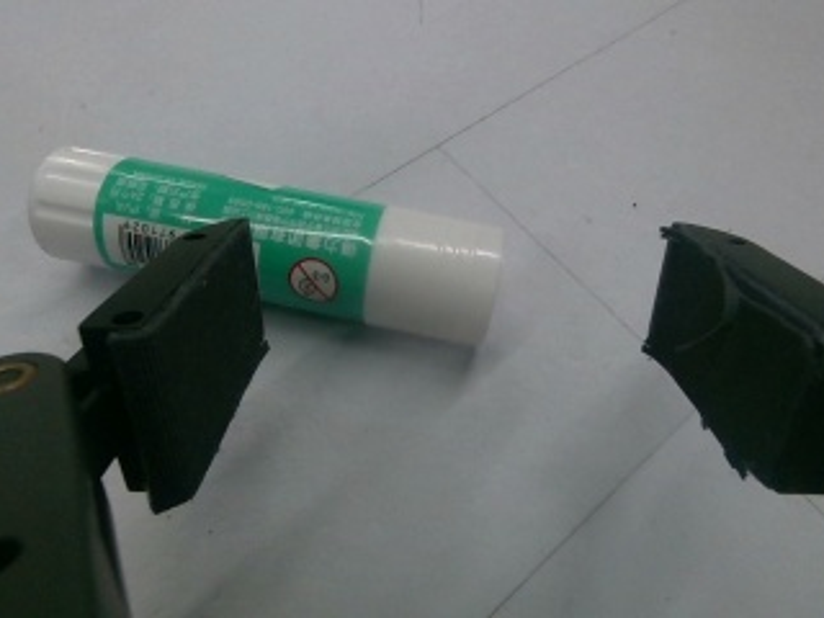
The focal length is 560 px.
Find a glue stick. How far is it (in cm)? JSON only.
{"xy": [377, 263], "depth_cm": 11.2}
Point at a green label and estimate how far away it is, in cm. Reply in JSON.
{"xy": [315, 227], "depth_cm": 11.2}
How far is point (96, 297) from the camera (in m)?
0.13
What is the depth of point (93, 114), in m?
0.15
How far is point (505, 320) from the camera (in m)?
0.13
